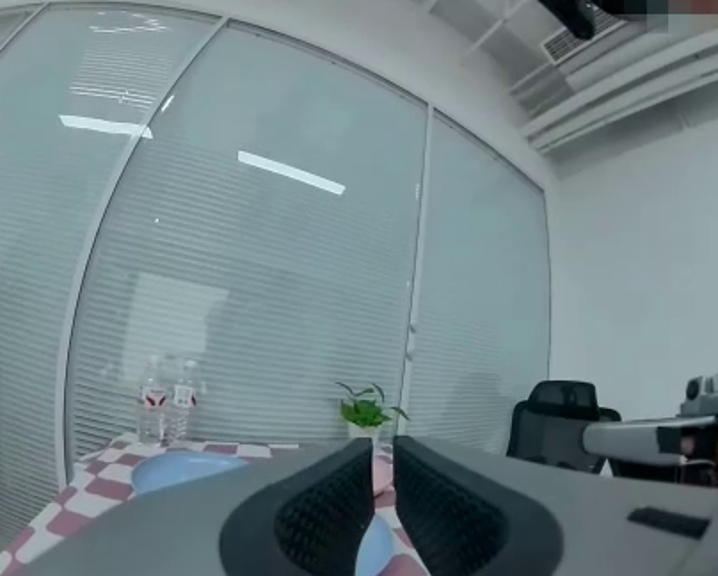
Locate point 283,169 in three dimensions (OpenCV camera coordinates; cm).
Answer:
(-26.3, -41.1, 89.1)

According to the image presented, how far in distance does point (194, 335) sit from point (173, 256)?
0.237m

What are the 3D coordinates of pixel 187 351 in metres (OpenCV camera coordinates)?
(-0.493, 0.171, 0.691)

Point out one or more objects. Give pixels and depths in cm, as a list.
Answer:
- back blue plate (182, 470): 43.2 cm

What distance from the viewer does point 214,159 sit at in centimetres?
79.8

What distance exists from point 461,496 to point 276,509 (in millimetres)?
49

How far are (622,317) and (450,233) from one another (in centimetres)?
120.0

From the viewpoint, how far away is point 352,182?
99.8 centimetres

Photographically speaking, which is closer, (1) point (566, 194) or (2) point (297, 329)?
(2) point (297, 329)

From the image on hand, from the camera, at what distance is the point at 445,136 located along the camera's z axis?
4.213ft

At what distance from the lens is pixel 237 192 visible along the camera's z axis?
0.816m

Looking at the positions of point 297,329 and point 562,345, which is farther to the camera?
point 562,345

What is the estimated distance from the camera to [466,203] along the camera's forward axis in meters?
1.257

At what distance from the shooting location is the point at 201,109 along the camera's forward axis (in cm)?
79.5

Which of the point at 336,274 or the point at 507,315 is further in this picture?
the point at 507,315

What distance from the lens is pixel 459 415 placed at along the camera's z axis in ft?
3.410

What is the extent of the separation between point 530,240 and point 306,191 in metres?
1.363

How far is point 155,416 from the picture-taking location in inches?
20.84
